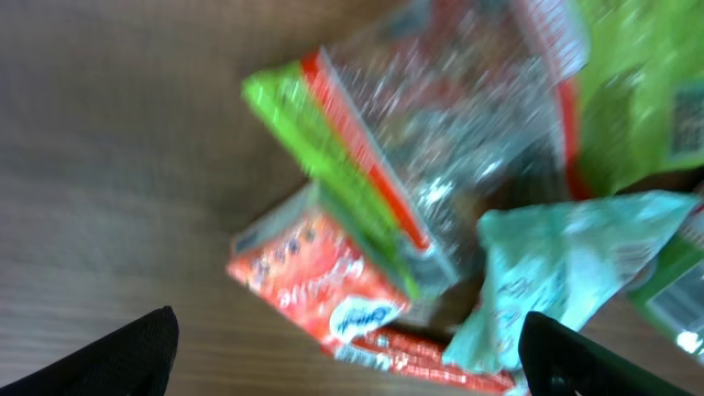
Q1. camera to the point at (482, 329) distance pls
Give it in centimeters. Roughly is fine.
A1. approximately 19cm

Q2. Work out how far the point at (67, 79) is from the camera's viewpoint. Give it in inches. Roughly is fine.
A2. approximately 5in

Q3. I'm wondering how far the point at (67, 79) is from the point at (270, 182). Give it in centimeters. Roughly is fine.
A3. approximately 8cm

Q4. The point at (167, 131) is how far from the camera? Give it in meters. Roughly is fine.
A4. approximately 0.15m

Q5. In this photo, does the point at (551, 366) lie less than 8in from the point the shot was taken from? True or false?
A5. true

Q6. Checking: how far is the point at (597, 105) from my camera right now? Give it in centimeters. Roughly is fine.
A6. approximately 13cm

